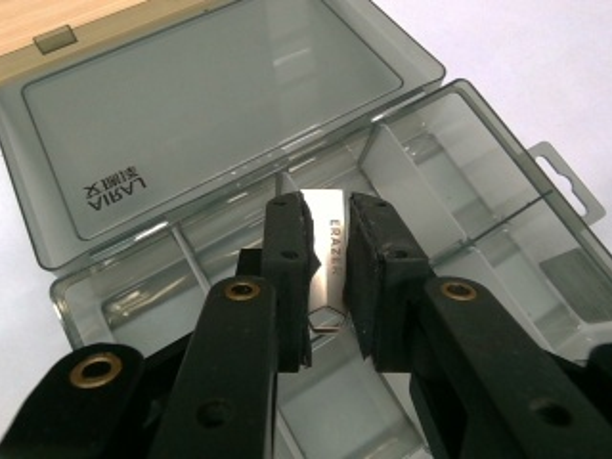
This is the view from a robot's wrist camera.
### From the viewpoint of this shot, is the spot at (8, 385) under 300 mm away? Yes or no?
yes

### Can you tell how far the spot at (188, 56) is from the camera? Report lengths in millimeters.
approx. 231 mm

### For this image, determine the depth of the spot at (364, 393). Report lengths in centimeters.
approx. 18.2 cm

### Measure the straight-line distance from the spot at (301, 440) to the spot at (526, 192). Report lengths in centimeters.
approx. 14.6 cm

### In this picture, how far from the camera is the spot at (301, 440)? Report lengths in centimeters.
approx. 17.4 cm

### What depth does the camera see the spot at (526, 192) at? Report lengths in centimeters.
approx. 18.7 cm

